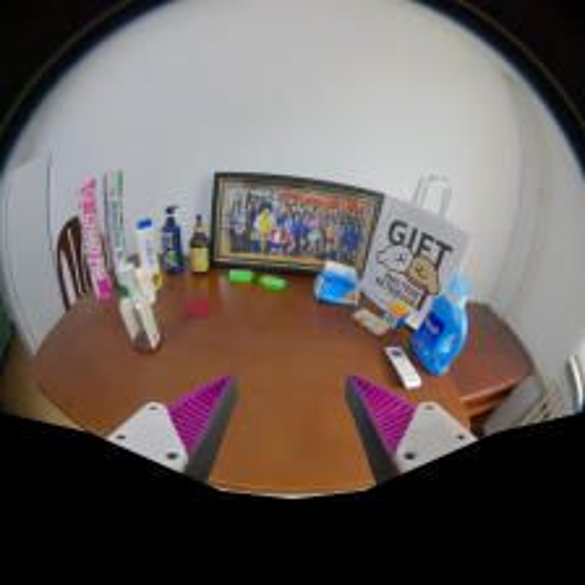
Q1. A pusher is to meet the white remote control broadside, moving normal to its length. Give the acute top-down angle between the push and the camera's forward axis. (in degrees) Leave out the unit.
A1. 84

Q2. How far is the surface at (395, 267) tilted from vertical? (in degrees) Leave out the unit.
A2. 3

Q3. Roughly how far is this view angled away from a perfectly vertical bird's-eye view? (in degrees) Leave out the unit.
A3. 58

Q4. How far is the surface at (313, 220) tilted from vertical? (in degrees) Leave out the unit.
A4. 10

